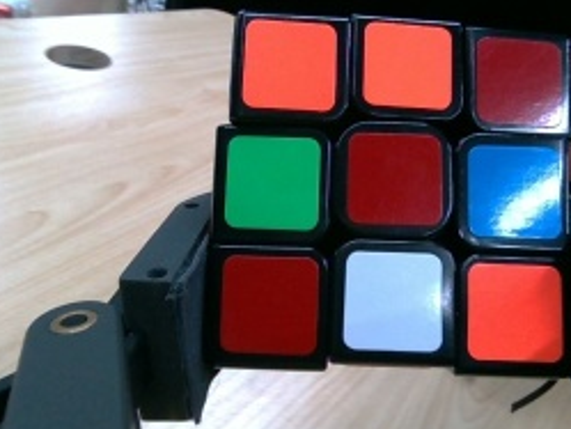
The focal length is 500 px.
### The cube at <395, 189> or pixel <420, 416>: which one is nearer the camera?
the cube at <395, 189>

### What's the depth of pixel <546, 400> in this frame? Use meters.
about 0.240 meters

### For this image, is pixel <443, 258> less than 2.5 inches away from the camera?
nope

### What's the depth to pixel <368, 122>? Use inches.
about 3.3 inches

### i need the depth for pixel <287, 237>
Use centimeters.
about 8.5 centimeters

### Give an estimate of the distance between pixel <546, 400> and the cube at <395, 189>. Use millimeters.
about 217 millimeters

